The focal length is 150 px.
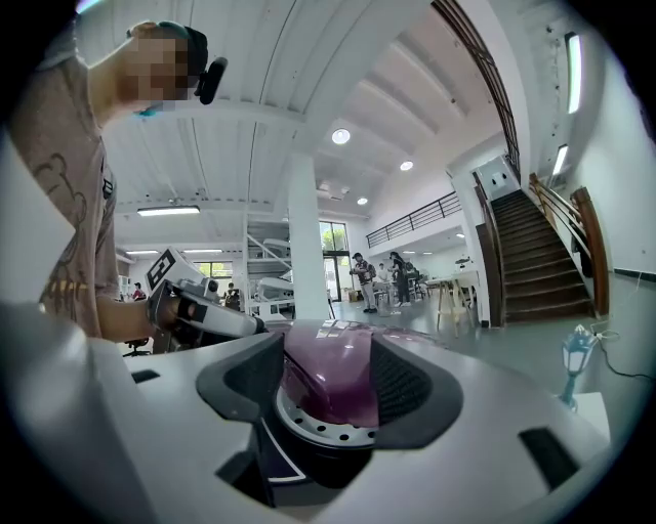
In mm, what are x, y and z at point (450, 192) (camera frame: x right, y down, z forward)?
(4872, -2646, 4901)

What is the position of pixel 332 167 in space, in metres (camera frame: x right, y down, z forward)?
(0.233, -4.069, 6.223)

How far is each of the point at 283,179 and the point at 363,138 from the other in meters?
4.920

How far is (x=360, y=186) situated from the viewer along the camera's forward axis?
7658 mm

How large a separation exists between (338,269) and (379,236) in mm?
2694

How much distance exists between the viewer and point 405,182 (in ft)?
21.598

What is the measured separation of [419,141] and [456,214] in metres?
3.600

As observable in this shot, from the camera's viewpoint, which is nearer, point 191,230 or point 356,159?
point 191,230

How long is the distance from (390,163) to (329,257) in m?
5.543

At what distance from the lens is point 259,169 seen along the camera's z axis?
2.051 meters

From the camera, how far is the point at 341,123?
4319 mm

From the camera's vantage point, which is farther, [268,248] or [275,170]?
[275,170]

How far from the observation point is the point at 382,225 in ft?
24.953

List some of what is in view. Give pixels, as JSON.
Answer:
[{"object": "perforated inner plate", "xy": [305, 419]}]

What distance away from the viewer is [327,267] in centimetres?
782.2

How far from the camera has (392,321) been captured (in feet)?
9.485

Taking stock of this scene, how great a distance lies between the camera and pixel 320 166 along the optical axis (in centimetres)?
605.6

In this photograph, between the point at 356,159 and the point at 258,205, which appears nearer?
the point at 258,205
